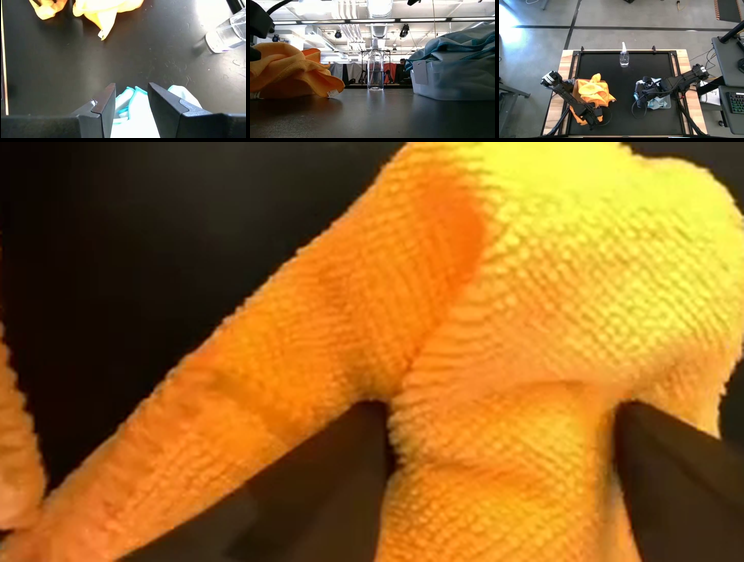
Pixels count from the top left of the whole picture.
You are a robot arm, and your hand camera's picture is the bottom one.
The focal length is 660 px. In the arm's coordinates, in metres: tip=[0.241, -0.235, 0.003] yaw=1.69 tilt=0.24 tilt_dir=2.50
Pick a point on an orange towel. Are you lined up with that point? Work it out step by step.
Orange towel: pixel (495, 492)
Going straight down, the gripper lands at: (502, 430)
Gap right in the image ~ -0.005 m
Gap up in the image ~ -0.005 m
Image right, in the arm's axes = (cos(yaw), sin(yaw)) = (cos(1.69), sin(1.69)) = (-0.119, 0.993)
Image up, in the arm's axes = (-sin(yaw), cos(yaw)) = (-0.993, -0.119)
Move = gap right * image right + gap up * image up = -0.005 * (-0.119, 0.993) + (-0.005) * (-0.993, -0.119) = (0.006, -0.004) m
Target = tip + move = (0.241, -0.235) + (0.006, -0.004) = (0.247, -0.239) m
Distance to move = sqrt(0.006**2 + (-0.004)**2) = 0.007 m
Lined up (within 0.02 m)? 0.007 < 0.02, so yes
